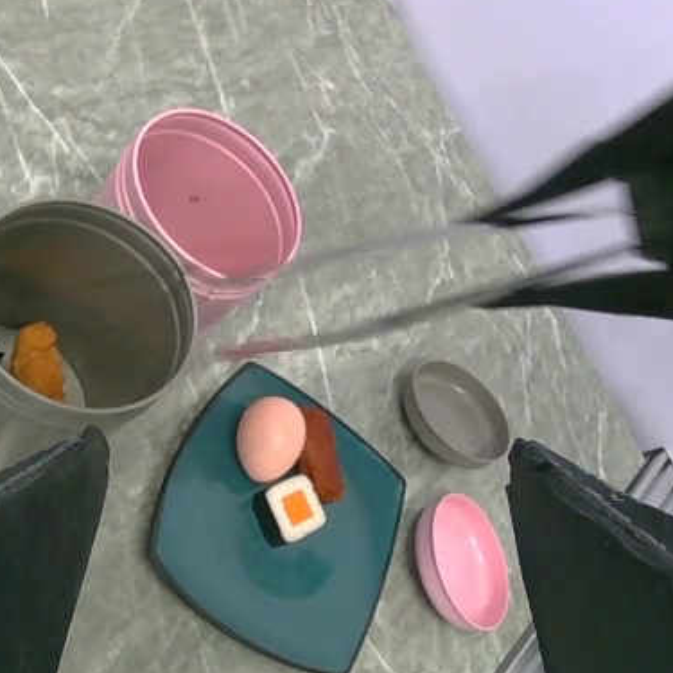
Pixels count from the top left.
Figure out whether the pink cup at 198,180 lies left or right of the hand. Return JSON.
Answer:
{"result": "left"}
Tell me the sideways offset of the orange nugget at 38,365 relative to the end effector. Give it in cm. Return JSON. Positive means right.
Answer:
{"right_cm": -16.0}
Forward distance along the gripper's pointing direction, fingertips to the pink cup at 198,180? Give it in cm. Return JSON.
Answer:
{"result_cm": 29.3}
